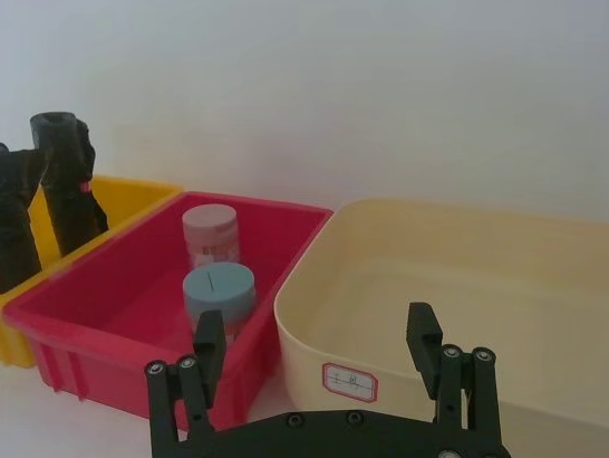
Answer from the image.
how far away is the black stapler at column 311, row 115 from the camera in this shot no black stapler in view
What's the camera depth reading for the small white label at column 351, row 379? 24.2 cm
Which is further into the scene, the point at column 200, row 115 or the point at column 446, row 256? the point at column 200, row 115
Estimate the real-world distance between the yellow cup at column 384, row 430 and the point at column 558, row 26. no yellow cup in view
